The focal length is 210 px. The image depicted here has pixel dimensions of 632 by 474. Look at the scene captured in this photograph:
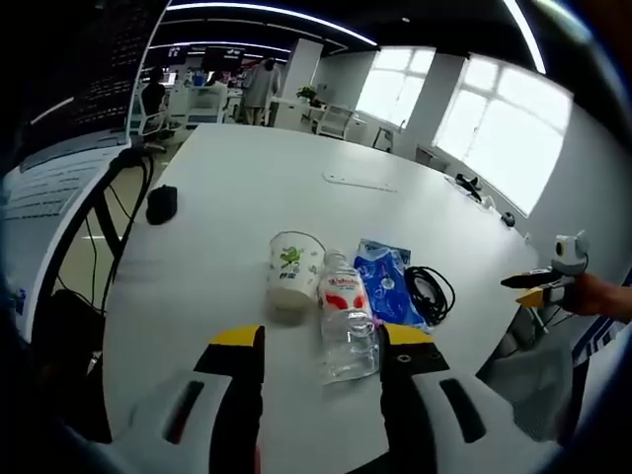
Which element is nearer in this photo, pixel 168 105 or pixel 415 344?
pixel 415 344

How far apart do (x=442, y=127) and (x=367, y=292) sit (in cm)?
321.7

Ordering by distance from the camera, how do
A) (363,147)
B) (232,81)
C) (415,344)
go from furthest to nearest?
(232,81) > (363,147) > (415,344)

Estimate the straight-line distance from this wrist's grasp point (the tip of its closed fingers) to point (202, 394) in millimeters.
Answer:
88

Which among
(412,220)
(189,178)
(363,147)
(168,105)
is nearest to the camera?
(189,178)

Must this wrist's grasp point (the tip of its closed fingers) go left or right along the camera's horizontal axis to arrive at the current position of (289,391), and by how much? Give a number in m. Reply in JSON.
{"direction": "left", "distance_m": 0.030}

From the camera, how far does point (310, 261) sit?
0.23m

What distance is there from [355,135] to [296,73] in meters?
3.08

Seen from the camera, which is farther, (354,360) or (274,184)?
(274,184)

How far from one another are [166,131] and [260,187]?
115.36 inches

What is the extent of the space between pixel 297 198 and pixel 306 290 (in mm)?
278

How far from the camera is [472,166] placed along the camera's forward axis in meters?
2.13

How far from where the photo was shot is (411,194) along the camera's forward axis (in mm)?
732

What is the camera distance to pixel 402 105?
3089mm

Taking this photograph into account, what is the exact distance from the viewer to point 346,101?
4425mm

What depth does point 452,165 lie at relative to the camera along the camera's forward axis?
235.7cm

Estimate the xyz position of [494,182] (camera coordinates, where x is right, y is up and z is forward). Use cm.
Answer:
(213.9, 66.7, 187.6)

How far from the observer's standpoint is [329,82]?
192.42 inches

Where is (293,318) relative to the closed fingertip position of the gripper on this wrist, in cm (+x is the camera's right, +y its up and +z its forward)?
(-3.2, -4.8, 10.8)

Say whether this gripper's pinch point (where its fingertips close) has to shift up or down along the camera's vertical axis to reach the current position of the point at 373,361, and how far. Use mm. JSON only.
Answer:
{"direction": "down", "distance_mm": 82}

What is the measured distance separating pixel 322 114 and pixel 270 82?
105.7cm

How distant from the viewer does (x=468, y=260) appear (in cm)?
48.2

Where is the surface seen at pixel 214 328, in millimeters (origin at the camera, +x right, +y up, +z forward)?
(-118, -101, 189)

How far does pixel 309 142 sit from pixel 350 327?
85.2cm

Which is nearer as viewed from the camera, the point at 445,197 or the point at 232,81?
the point at 445,197

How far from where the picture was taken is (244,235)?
1.031ft

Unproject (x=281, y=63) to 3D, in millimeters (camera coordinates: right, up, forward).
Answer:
(-1148, 4851, 4305)
